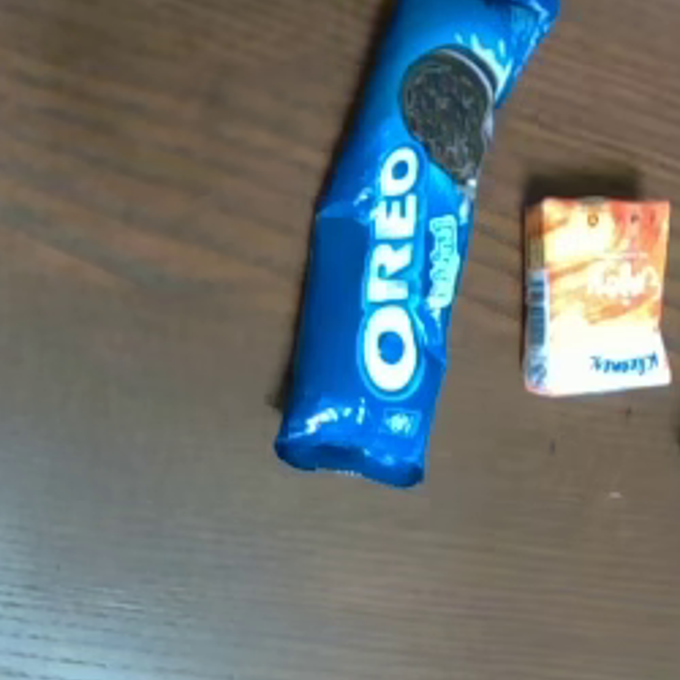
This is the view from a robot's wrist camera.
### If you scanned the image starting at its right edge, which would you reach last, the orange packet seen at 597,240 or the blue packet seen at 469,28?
The blue packet.

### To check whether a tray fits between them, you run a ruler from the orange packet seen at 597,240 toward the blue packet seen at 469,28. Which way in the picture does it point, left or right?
Left.

